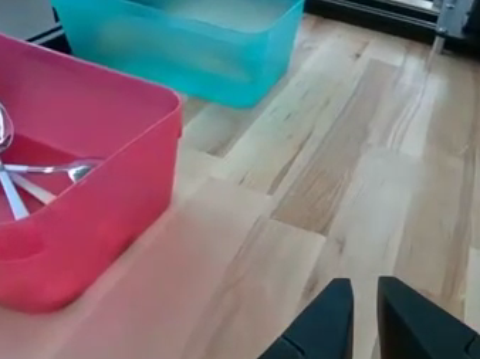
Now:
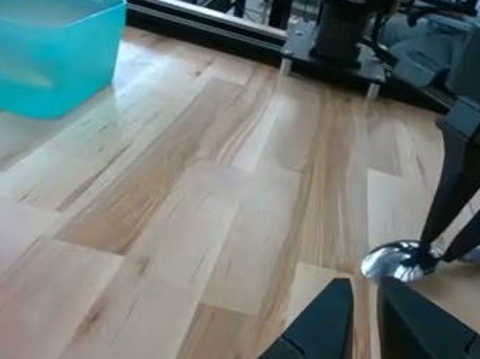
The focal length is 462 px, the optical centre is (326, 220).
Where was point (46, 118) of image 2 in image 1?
[243, 107]
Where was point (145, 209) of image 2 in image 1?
[334, 193]
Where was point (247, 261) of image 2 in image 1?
[426, 245]
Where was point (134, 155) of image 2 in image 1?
[317, 141]
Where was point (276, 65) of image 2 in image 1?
[428, 43]
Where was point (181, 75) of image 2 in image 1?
[343, 59]
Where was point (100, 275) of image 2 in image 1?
[310, 253]
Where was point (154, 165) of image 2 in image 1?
[334, 151]
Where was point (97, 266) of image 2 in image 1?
[306, 244]
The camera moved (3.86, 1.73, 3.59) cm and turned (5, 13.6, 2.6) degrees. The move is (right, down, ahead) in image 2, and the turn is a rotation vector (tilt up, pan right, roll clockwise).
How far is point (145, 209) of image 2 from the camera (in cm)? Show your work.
In image 1: (334, 193)
Lens distortion: small
Without the rotation = (334, 193) rotated by (-5, -13.6, -2.6) degrees = (222, 236)
Disparity in x = 222 − 145 = 77 px
Pixels from centre = 222 − 326 = -104 px
Depth = (focal length × move right − pixels from centre × move ahead) ÷ disparity = (462 × 3.86 − (-104) × 3.59) ÷ 77 = (1783.32 − (-373.36)) ÷ 77 = 2156.68 ÷ 77 = 28.0 cm
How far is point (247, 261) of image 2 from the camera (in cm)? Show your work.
In image 1: (426, 245)
Lens distortion: small
Without the rotation = (426, 245) rotated by (-5, -13.6, -2.6) degrees = (317, 283)
Disparity in x = 317 − 247 = 70 px
Pixels from centre = 317 − 326 = -9 px
Depth = (focal length × move right − pixels from centre × move ahead) ÷ disparity = (462 × 3.86 − (-9) × 3.59) ÷ 70 = (1783.32 − (-32.31)) ÷ 70 = 1815.63 ÷ 70 = 25.9 cm
